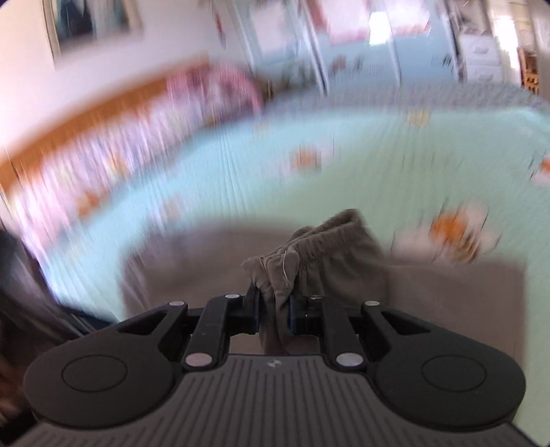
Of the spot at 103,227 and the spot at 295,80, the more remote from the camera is the spot at 295,80.
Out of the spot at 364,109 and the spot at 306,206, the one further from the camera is the spot at 364,109.
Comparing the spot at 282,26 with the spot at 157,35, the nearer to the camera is the spot at 157,35.
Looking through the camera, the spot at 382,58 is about 6 feet away.
